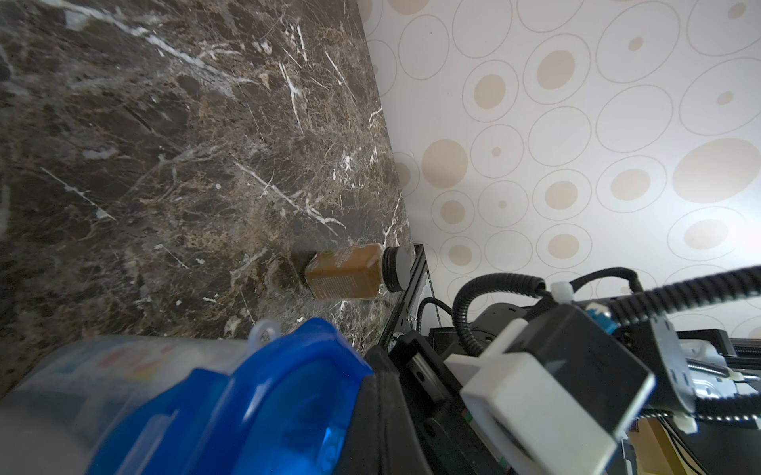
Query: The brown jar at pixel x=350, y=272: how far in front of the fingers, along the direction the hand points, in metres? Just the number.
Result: 0.159
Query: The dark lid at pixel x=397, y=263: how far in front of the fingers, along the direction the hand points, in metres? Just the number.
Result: 0.153
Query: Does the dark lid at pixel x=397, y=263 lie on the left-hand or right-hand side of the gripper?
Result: right
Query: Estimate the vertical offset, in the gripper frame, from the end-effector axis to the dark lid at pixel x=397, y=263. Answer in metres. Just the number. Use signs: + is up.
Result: -0.047
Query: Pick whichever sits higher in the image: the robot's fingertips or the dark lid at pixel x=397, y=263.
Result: the dark lid at pixel x=397, y=263
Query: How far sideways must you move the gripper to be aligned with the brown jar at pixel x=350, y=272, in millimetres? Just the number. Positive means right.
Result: -26
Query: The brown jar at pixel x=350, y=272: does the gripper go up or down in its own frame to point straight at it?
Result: down
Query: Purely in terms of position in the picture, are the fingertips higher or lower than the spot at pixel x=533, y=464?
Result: higher
